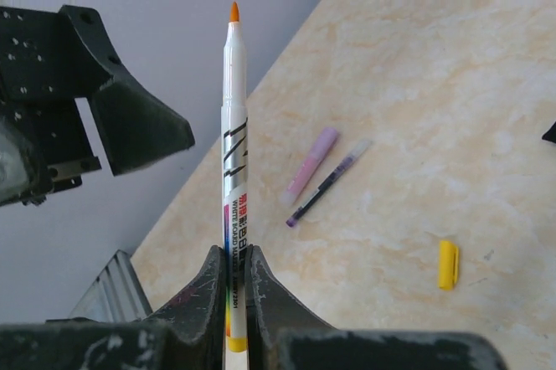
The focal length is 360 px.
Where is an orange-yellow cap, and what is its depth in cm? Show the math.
Location: (447, 264)
Endpoints: (447, 290), (449, 241)
Size in pixels = sqrt((449 - 447)**2 + (290 - 241)**2) = 49 px
Actual size ~ 4.2 cm
Distance from the camera = focal length * actual size / size in pixels = 360 * 4.2 / 49 = 30.9 cm
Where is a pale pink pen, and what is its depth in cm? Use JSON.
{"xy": [311, 163], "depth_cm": 46.6}
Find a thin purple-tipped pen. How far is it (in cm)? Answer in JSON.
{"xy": [330, 180], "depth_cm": 44.0}
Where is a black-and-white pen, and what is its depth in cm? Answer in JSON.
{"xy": [236, 150], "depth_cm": 13.4}
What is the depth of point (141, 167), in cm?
19.3
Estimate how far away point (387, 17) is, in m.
0.529
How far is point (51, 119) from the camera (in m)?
0.207
